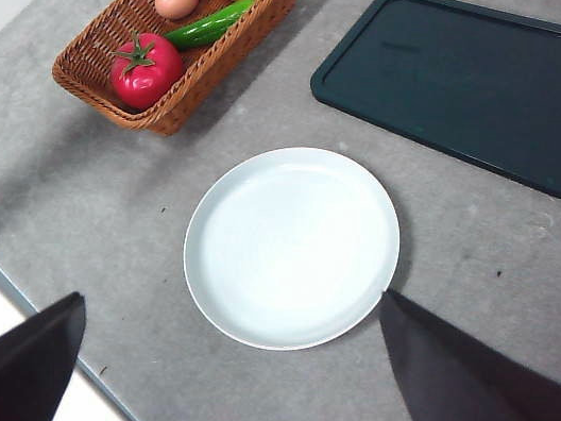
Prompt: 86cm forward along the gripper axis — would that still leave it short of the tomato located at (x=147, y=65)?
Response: no

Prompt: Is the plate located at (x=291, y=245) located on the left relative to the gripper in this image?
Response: no

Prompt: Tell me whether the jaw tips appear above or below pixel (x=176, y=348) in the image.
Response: above

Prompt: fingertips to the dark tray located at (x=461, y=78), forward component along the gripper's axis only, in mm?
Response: 345mm

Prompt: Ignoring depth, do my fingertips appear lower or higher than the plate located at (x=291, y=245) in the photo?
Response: lower

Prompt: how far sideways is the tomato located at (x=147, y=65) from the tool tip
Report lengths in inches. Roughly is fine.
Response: 3in left

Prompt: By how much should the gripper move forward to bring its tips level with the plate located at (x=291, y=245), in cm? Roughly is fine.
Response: 27cm

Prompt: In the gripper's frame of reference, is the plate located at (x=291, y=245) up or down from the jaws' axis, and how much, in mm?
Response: 123mm down

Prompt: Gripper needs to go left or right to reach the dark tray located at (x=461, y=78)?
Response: right

